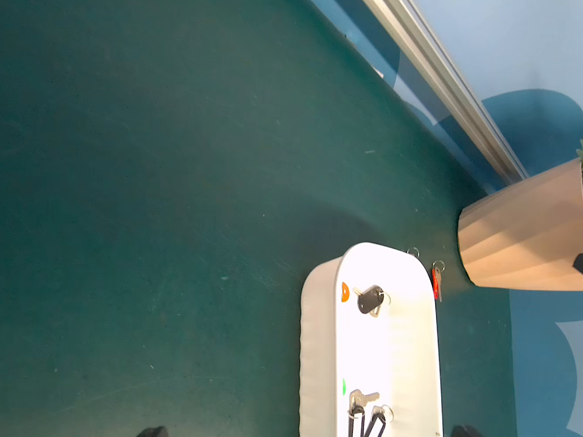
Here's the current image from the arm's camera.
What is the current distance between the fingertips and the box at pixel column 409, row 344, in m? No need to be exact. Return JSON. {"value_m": 0.28}
